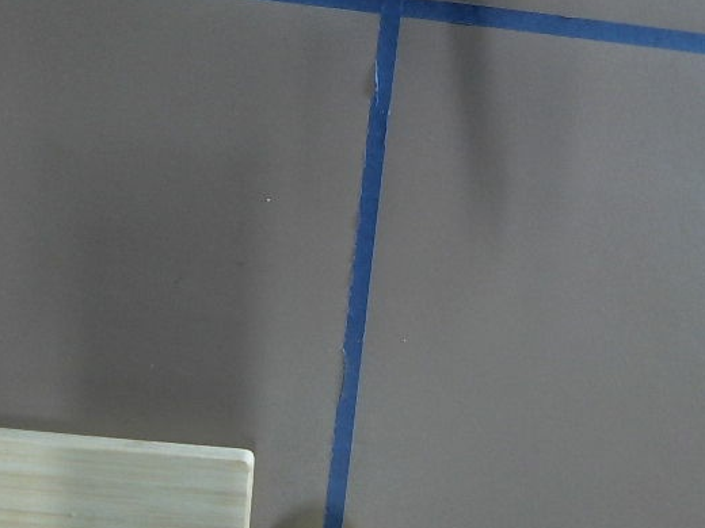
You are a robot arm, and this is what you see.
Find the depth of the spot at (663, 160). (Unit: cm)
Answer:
approx. 32 cm
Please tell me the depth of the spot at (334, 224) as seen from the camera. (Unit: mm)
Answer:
approx. 324 mm
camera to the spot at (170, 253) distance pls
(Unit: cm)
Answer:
approx. 32 cm
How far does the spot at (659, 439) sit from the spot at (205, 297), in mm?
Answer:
approx. 254 mm
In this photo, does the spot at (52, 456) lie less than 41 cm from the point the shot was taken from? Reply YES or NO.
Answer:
YES
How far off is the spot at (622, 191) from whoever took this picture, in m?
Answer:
approx. 0.32 m
